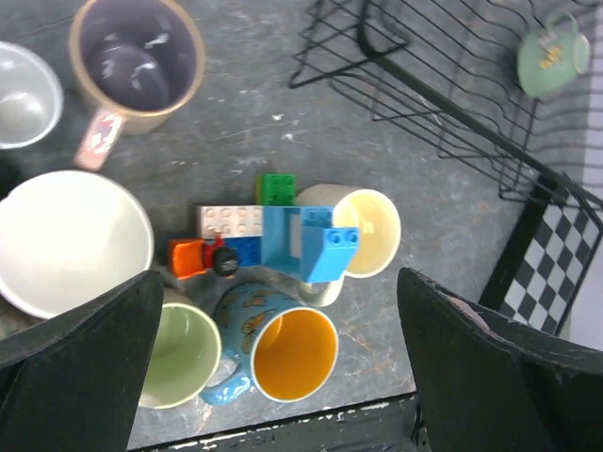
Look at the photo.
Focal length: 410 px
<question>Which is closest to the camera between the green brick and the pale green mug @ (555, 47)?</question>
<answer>the green brick</answer>
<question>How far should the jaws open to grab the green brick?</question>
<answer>0.040 metres</answer>
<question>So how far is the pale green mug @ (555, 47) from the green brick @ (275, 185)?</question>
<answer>0.438 metres</answer>
